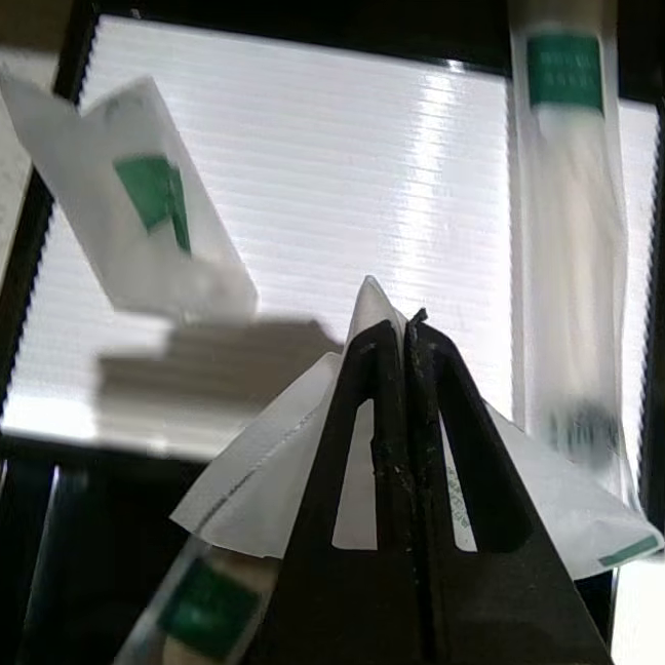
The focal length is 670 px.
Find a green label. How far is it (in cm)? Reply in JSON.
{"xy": [564, 78], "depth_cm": 22.0}
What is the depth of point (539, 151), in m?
0.218
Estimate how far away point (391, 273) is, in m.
0.215
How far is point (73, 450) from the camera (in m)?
0.199
